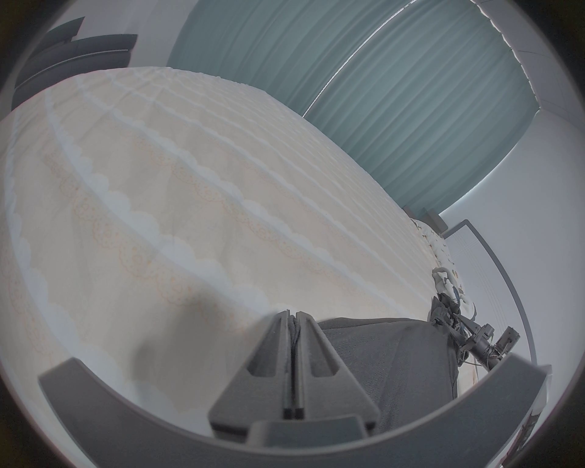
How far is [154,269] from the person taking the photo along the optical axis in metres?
0.070

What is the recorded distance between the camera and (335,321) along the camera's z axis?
4.83 inches

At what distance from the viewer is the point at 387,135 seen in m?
1.083

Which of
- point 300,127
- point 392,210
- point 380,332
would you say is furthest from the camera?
point 392,210

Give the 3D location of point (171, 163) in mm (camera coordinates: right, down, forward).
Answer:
(-108, -64, 114)

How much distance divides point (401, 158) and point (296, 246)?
5.186ft

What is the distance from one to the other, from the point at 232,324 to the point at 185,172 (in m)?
0.128

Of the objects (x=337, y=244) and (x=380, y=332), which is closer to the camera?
(x=380, y=332)

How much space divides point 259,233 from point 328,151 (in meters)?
0.539

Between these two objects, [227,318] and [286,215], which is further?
[286,215]

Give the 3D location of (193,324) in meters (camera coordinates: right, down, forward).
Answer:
(-0.052, 0.048, 0.068)

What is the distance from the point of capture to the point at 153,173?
0.098 meters

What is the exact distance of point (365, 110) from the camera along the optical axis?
3.295 ft

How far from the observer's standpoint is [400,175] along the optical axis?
1.269m

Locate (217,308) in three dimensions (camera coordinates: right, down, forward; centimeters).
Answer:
(-4.3, 4.3, 8.1)

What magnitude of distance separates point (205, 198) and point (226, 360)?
11.5 centimetres

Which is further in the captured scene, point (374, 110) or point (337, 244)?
point (374, 110)

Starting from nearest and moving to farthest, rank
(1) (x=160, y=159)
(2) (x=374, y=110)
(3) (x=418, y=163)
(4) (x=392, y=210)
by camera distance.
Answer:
(1) (x=160, y=159) → (4) (x=392, y=210) → (2) (x=374, y=110) → (3) (x=418, y=163)

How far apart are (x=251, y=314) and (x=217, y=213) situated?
79mm

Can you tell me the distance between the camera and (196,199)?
0.112 meters

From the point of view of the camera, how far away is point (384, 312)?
6.86 inches

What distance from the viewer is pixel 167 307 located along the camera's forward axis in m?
0.065
